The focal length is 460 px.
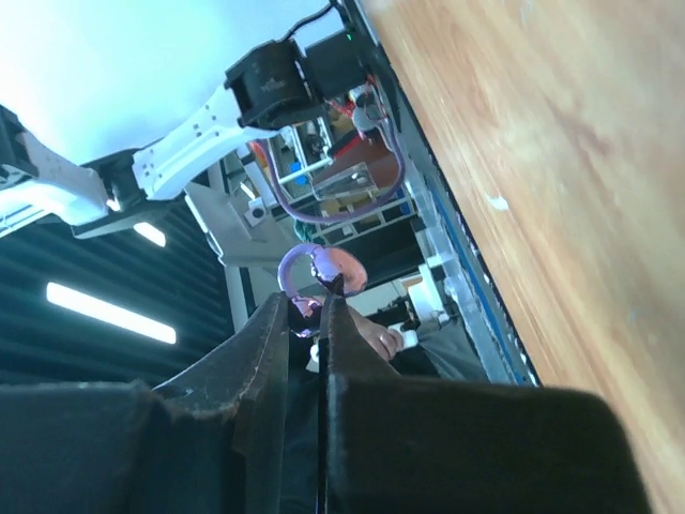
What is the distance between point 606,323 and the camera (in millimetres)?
120

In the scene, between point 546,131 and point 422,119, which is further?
point 422,119

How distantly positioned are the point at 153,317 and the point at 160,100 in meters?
3.08

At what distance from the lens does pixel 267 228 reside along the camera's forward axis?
1.05 meters

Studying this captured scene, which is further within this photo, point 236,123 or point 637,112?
point 236,123

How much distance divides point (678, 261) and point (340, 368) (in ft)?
0.19

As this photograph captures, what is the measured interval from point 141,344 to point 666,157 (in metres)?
3.65

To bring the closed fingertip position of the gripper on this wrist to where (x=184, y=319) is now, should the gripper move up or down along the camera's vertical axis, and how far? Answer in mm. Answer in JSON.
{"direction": "down", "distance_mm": 532}

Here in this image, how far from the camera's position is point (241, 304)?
15.610ft

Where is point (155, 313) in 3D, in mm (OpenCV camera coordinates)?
(-1503, 451, 3605)

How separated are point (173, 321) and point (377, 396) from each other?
159.67 inches

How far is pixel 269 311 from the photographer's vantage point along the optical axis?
12.5 centimetres

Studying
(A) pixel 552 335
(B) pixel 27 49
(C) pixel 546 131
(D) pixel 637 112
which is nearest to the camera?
(D) pixel 637 112

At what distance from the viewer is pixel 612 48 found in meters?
0.07

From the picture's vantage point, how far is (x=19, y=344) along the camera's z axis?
2.38 m

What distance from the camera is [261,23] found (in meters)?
0.76

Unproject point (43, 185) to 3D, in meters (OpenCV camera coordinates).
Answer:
(-0.311, -0.074, 0.456)

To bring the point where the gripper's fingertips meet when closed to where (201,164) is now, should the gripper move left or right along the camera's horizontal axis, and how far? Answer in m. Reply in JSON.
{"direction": "left", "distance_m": 0.166}

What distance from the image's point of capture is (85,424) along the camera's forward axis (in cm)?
3.2

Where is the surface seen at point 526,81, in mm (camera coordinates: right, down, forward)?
(42, -40, 107)

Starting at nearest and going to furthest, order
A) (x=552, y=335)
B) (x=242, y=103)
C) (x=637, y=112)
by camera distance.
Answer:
(x=637, y=112) < (x=552, y=335) < (x=242, y=103)

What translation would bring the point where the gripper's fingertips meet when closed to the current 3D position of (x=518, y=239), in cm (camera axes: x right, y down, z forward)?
(8.1, -2.4, 3.0)

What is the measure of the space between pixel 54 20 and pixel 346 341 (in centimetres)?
80.3

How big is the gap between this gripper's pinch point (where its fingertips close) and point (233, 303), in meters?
4.79

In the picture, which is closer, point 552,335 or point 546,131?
point 546,131

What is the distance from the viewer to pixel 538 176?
125 millimetres

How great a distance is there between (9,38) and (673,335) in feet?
2.87
